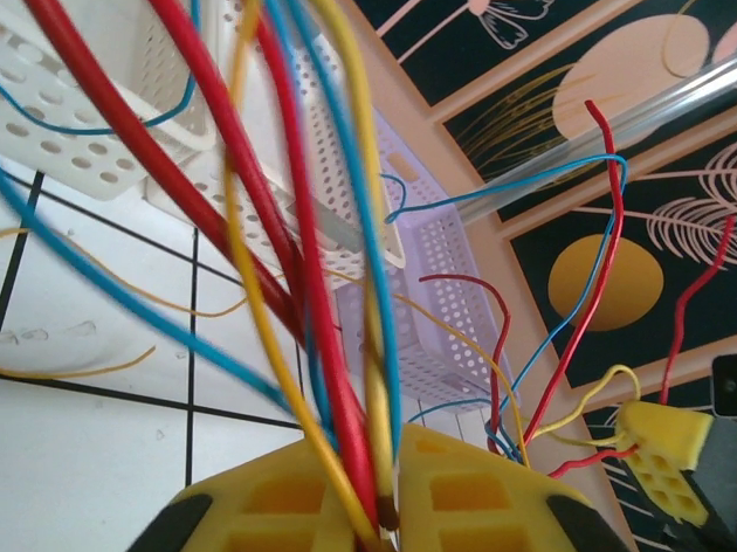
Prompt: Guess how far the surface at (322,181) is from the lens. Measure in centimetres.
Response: Somewhere near 50 cm.

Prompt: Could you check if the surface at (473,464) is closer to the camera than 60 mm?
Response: No.

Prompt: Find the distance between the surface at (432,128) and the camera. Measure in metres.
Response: Roughly 0.79 m from the viewpoint.

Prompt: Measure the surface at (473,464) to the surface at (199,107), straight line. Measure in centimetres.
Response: About 25 cm.

